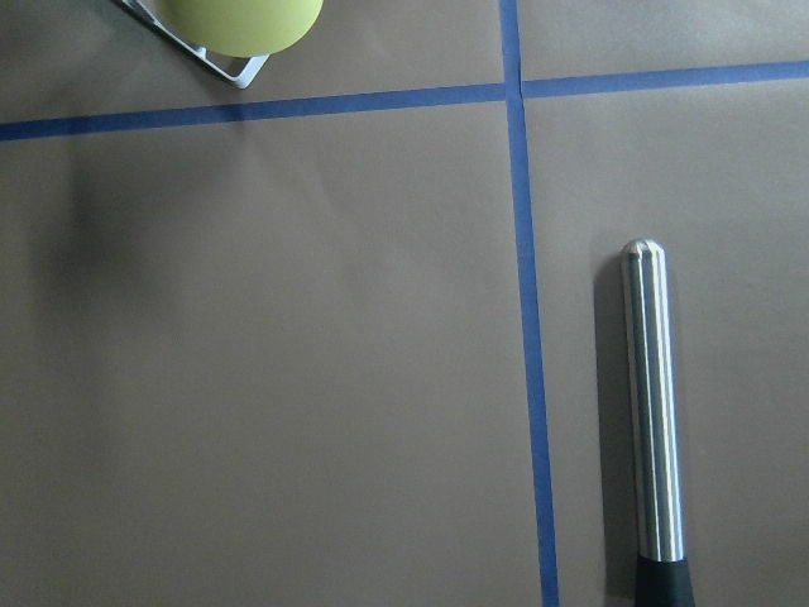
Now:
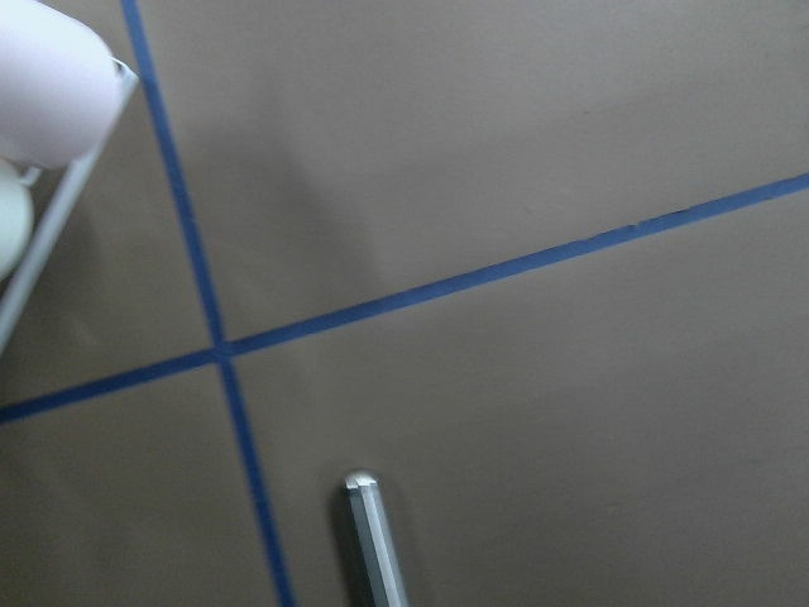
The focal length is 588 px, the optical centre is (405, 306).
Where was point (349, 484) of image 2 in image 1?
[632, 249]
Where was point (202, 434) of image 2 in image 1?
[477, 172]
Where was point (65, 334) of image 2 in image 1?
[353, 38]
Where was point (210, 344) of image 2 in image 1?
[501, 80]
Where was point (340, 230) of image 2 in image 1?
out of view
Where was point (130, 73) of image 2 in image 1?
out of view
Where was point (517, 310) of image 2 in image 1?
out of view
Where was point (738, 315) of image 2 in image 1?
out of view
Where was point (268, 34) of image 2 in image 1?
out of view
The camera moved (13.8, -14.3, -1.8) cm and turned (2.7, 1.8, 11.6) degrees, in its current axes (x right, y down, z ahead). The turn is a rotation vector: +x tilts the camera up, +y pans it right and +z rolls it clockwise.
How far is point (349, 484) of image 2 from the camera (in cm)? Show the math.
Match in image 1: (632, 249)
Lens distortion: small
Without the rotation = (632, 249) rotated by (-2.7, -1.8, -11.6) degrees = (597, 235)
Disparity in y = 235 − 484 = -249 px
Pixels from centre = 235 − 306 = -71 px
Depth = (focal length × move down − pixels from centre × move ahead) / disparity = (588 × (-14.3) − (-71) × (-1.8)) / (-249) = (-8408.4 − 127.8) / (-249) = -8536.2 / (-249) = 34.3 cm
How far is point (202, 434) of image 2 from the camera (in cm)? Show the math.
Match in image 1: (477, 172)
Lens distortion: small
Without the rotation = (477, 172) rotated by (-2.7, -1.8, -11.6) degrees = (433, 191)
Disparity in y = 191 − 434 = -243 px
Pixels from centre = 191 − 306 = -115 px
Depth = (focal length × move down − pixels from centre × move ahead) / disparity = (588 × (-14.3) − (-115) × (-1.8)) / (-243) = (-8408.4 − 207) / (-243) = -8615.4 / (-243) = 35.5 cm
